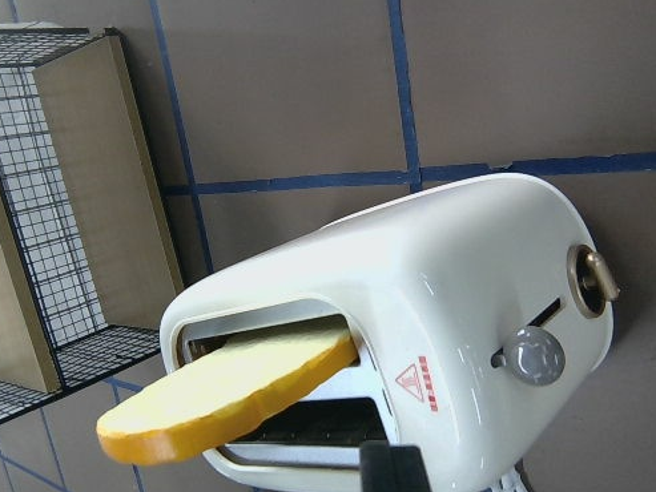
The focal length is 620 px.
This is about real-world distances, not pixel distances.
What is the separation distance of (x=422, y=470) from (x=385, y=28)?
0.332 m

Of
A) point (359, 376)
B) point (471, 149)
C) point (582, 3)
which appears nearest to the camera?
point (359, 376)

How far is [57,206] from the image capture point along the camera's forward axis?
2.364 feet

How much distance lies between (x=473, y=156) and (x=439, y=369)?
7.27 inches

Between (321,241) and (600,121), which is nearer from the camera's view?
(321,241)

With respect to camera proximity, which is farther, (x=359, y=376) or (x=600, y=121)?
(x=600, y=121)

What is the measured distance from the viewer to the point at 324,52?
445 millimetres

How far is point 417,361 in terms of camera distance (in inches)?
10.08

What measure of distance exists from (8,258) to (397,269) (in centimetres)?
37.1

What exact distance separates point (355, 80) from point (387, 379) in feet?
0.784

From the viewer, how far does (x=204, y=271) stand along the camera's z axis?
0.606 meters

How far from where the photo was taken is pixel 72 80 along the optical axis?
62.9 cm

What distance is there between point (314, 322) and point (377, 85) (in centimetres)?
18.3

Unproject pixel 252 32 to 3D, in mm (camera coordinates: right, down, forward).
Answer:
(-58, -164, 483)

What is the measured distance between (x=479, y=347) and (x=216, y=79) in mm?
359

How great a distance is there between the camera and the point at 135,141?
0.592 m

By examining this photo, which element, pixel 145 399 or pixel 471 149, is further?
pixel 471 149

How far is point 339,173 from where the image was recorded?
1.527 ft

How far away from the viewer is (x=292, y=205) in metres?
0.506

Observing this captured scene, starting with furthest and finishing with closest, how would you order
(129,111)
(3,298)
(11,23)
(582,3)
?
(11,23), (129,111), (3,298), (582,3)

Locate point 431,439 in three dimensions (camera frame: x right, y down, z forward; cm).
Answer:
(4.5, 8.3, 26.4)

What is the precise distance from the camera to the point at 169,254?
2.013 ft

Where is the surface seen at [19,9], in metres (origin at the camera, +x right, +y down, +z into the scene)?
(-0.333, -0.255, 0.681)
